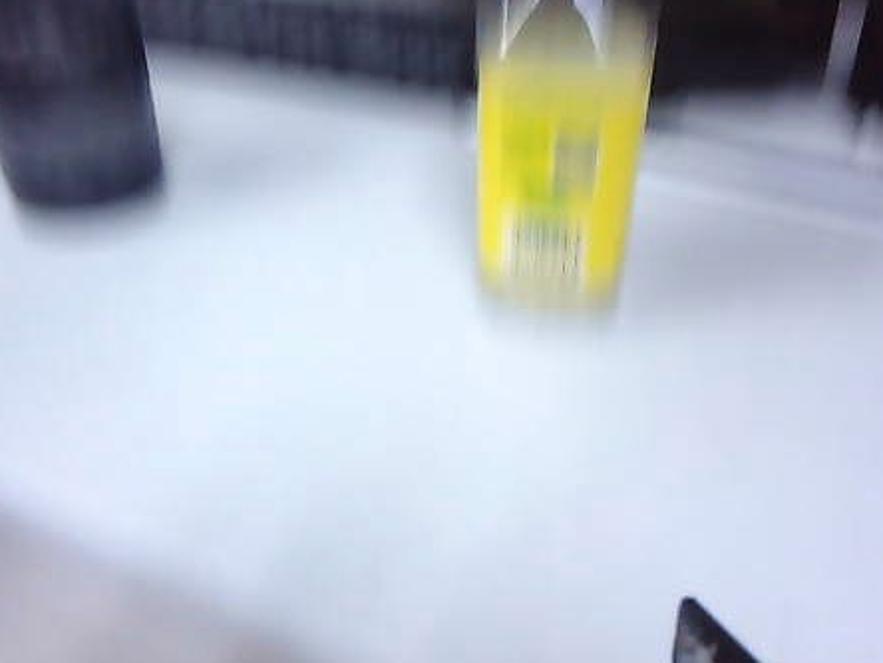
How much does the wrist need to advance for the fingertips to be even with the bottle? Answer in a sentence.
The gripper's remaining advance to be level with the bottle is 22.1 cm.
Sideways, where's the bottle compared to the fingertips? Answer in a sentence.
To be in line with the bottle, the fingertips should slide 5.3 cm to the right.
